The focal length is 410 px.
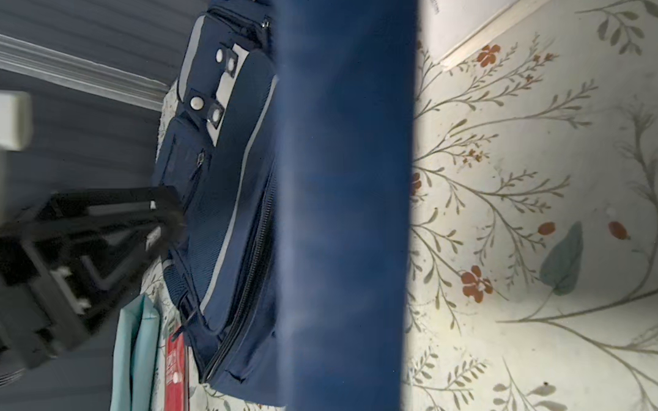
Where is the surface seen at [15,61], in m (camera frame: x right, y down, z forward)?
(-0.601, -0.262, 0.791)

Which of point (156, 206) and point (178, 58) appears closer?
point (156, 206)

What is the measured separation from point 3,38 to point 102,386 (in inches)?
24.95

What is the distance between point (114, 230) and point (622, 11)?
0.974 feet

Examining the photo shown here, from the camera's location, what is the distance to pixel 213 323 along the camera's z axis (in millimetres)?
359

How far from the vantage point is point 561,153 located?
7.80 inches

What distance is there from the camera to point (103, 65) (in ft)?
2.840

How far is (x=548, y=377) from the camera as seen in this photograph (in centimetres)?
19.5

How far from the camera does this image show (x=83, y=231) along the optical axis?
247 mm

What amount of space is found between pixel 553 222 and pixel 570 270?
2.2 cm

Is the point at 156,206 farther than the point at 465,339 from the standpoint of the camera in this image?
Yes

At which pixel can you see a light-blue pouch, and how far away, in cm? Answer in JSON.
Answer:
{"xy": [133, 370], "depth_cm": 65.9}

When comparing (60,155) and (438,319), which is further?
(60,155)

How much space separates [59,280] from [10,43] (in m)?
0.780

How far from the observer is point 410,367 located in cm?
26.3

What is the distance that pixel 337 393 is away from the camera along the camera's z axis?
0.055m

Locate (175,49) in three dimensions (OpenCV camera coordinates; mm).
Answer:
(-314, -302, 829)

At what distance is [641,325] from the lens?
0.548 ft
